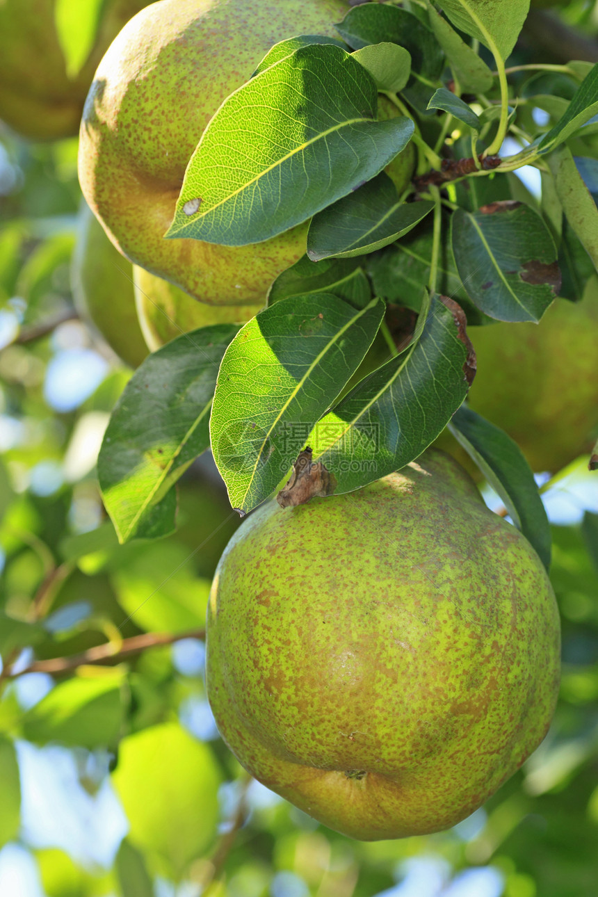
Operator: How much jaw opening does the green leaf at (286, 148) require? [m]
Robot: Roughly 0.033 meters
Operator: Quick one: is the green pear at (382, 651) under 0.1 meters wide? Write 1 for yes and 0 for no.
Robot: 1
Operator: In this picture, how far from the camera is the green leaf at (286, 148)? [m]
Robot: Roughly 0.291 meters
